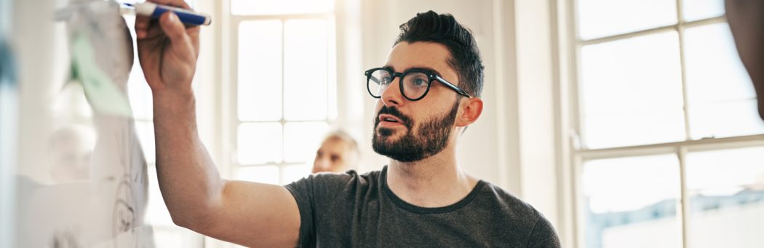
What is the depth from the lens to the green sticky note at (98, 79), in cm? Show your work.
Edge pixels: (76, 36), (130, 117)
Actual span parallel to the image plane ~ 9.6 cm
Apparent span = sqrt((130 - 76)**2 + (117 - 36)**2) = 97 px
Focal length ~ 710 px
Depth = focal length * actual span / apparent span = 710 * 9.6 / 97 = 70.3 cm
